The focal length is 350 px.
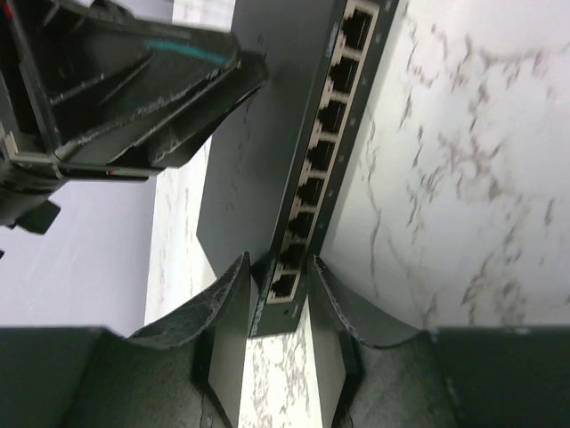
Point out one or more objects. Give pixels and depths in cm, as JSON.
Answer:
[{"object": "sockets", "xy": [313, 169], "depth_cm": 13.5}, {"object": "switch", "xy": [267, 134], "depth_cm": 14.9}]

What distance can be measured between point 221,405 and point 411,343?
0.179 feet

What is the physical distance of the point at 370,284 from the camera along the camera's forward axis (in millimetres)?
125

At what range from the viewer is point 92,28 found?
142 millimetres

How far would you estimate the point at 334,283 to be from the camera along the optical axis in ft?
0.361

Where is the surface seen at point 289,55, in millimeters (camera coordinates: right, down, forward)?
(2, -62, 134)

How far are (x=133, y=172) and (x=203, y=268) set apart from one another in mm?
148

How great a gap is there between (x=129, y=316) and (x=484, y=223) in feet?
2.210

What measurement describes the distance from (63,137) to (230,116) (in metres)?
0.080

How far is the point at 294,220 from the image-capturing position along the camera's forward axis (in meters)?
0.142

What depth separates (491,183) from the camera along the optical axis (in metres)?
0.089

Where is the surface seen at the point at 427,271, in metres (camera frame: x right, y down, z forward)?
(0.043, 0.017, 0.105)

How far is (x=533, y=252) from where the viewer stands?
8.0cm

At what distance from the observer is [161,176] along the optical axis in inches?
19.51

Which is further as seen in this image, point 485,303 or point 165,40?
point 165,40

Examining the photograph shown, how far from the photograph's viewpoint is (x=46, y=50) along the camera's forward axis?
0.474 ft

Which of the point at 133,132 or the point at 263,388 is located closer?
the point at 133,132

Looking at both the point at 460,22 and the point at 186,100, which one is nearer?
the point at 460,22
